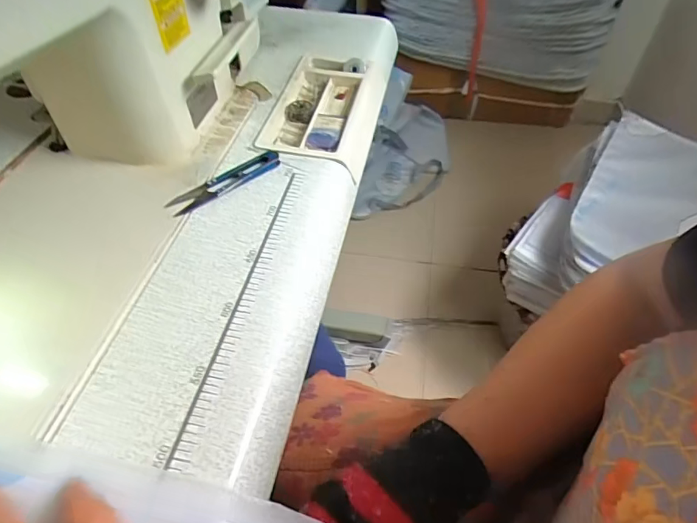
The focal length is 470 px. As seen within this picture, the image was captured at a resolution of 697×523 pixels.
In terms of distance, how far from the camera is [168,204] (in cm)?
38.0

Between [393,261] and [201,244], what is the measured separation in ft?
3.382

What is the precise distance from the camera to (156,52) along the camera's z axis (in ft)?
1.175

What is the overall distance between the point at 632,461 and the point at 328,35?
0.567 m

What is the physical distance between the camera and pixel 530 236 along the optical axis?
0.876 m

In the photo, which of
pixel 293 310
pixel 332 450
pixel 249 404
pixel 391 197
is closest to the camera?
pixel 249 404

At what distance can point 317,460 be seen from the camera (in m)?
0.406

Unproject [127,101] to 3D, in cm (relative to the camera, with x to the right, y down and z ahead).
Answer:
(-17.7, -12.8, 37.3)

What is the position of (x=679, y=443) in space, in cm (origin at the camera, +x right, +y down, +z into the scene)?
(13.4, 7.4, 18.9)

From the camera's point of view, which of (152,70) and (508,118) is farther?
(508,118)

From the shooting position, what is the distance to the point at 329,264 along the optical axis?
0.384 meters

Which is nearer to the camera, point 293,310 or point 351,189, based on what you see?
point 293,310

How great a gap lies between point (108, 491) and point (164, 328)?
10.1 cm

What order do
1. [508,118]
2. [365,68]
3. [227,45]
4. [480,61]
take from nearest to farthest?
[227,45], [365,68], [480,61], [508,118]

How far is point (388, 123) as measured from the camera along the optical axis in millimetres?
1638

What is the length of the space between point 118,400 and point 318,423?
19.8cm

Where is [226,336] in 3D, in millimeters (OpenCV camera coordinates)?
(-80, 49, 307)

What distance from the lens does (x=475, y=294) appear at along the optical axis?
1336 millimetres

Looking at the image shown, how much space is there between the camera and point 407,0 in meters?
1.480

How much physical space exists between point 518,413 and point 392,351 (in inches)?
33.49

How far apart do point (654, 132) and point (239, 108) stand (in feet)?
2.920

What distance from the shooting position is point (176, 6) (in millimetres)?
369

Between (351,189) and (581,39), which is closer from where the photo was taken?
(351,189)
